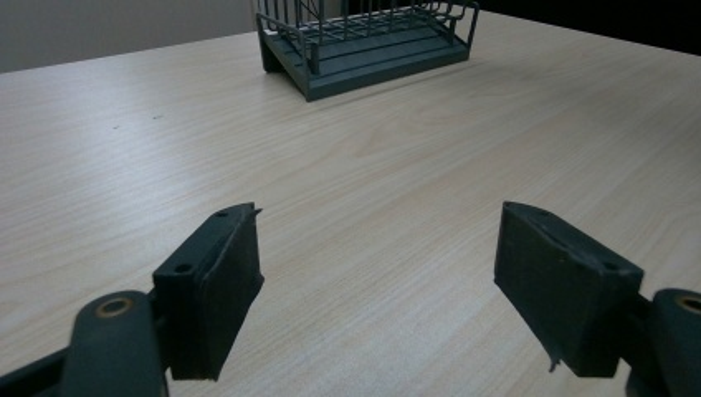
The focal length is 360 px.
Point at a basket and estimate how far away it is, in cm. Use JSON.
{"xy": [364, 42], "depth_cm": 39.2}
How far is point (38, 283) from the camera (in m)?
0.18
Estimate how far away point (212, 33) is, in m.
1.55
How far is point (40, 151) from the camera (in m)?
0.27
